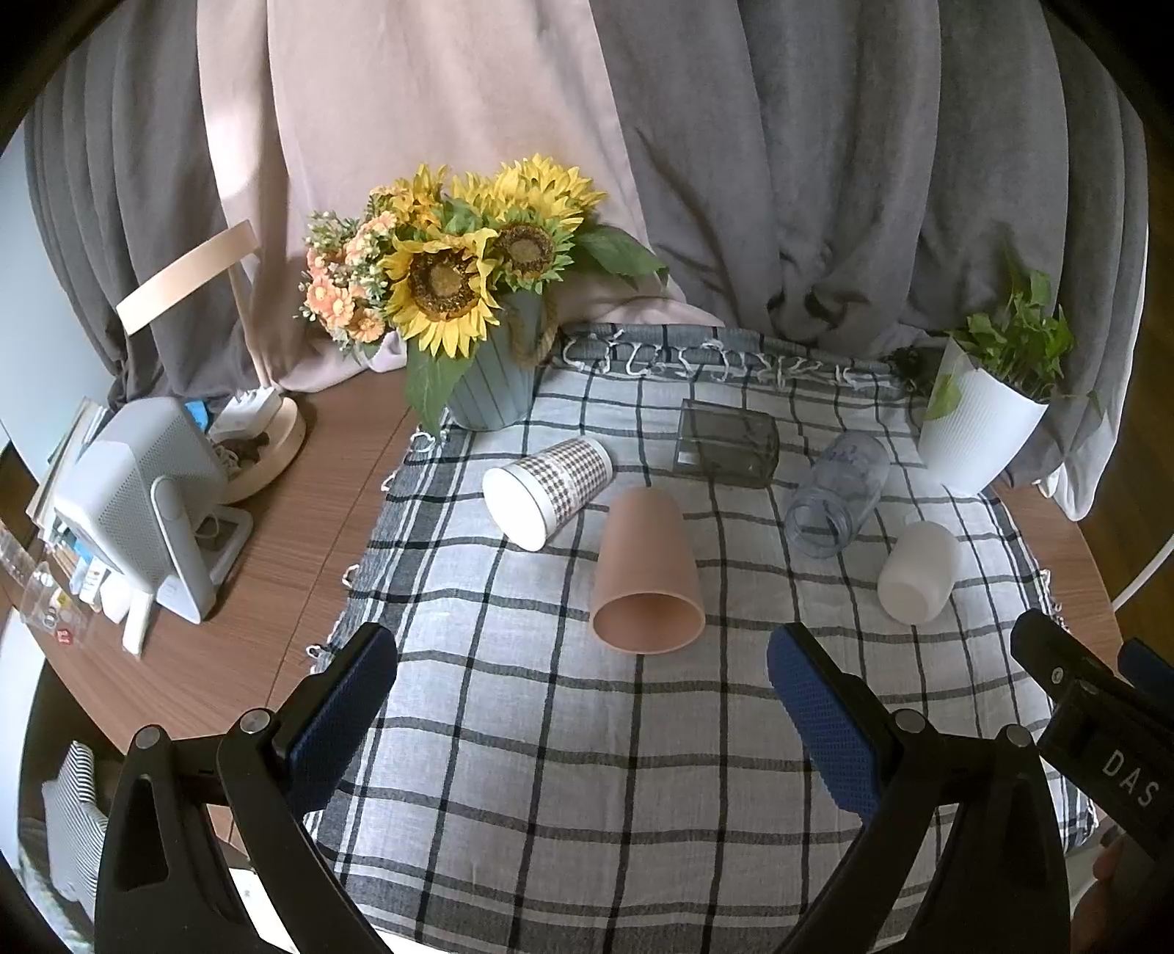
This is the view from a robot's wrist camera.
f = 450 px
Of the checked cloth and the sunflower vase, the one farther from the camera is the sunflower vase.
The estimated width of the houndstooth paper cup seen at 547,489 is 0.060 m.
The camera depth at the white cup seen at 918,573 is 0.267 m.
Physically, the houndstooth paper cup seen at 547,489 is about 0.108 m in length.
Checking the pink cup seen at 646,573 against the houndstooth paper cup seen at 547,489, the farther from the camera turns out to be the houndstooth paper cup.
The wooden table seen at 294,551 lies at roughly 0.378 m from the camera.
